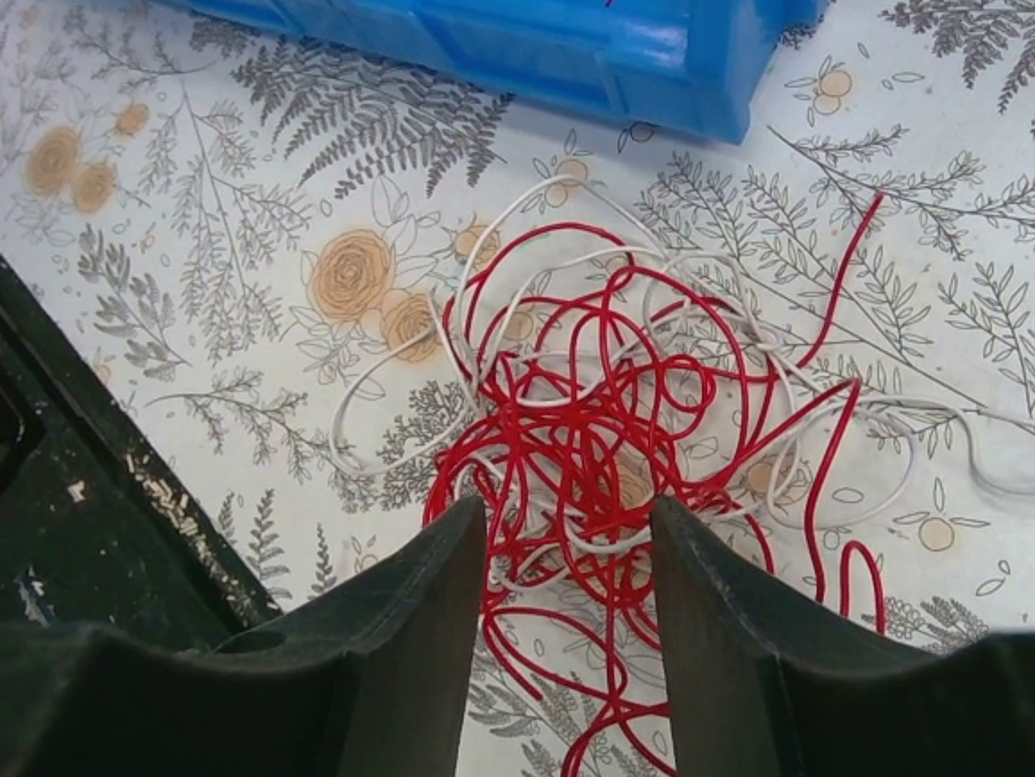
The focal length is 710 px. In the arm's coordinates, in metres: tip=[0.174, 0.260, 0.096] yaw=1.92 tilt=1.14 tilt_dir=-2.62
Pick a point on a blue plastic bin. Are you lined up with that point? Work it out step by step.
Blue plastic bin: pixel (670, 56)
Going straight down, the gripper lands at: (656, 541)
Error right in the image ≈ 0.021 m
Error up in the image ≈ 0.126 m
Image right, in the arm's axes = (cos(yaw), sin(yaw)) = (cos(1.92), sin(1.92)) = (-0.342, 0.940)
Image up, in the arm's axes = (-sin(yaw), cos(yaw)) = (-0.940, -0.342)
Move = error right * image right + error up * image up = 0.021 * (-0.342, 0.940) + 0.126 * (-0.940, -0.342) = (-0.126, -0.023) m
New position = tip + move = (0.174, 0.260) + (-0.126, -0.023) = (0.048, 0.237) m
Distance to move = sqrt((-0.126)^2 + (-0.023)^2) = 0.128 m
Lined up (within 0.02 m)? 0.128 >= 0.02, so no
